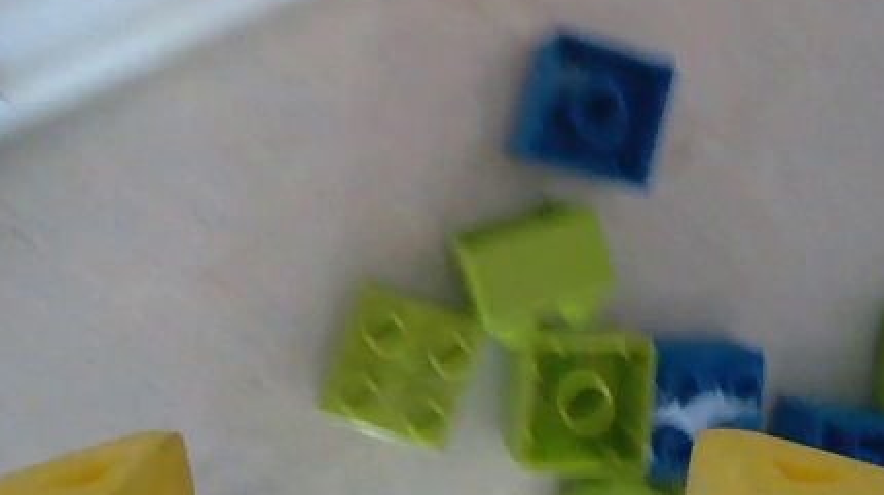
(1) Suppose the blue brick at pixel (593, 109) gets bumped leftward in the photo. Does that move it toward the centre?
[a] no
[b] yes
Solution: b
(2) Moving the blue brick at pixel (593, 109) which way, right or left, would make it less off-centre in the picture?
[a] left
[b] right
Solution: a
